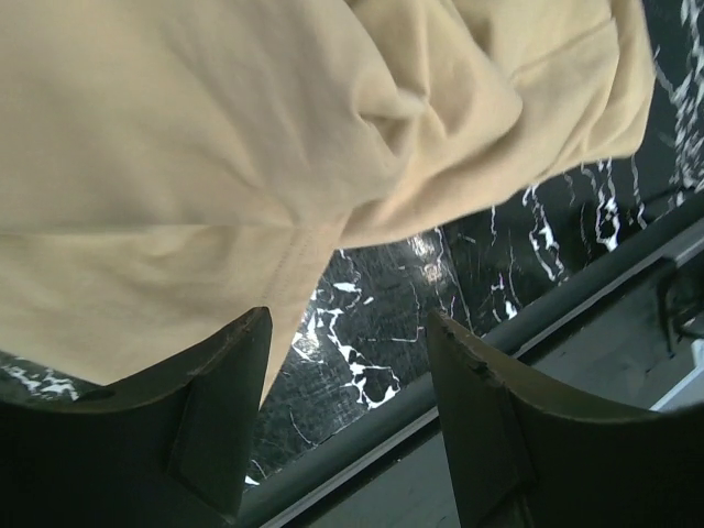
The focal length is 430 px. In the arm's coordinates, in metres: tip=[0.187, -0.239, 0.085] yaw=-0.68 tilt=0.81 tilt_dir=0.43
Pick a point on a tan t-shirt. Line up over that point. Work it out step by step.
Tan t-shirt: at (196, 147)
Spot straight below the gripper: (288, 286)
Offset right in the image ≈ -0.044 m
Offset up in the image ≈ 0.059 m
Image right, in the arm's axes = (cos(yaw), sin(yaw)) = (cos(-0.68), sin(-0.68)) = (0.778, -0.629)
Image up, in the arm's axes = (-sin(yaw), cos(yaw)) = (0.629, 0.778)
Move = offset right × image right + offset up × image up = -0.044 × (0.778, -0.629) + 0.059 × (0.629, 0.778) = (0.003, 0.074) m
Goal = tip + move = (0.187, -0.239) + (0.003, 0.074) = (0.190, -0.165) m
Distance to move = √(0.003² + 0.074²) = 0.074 m
Lined up to begin with (within 0.02 m)? 0.074 ≥ 0.02, so no
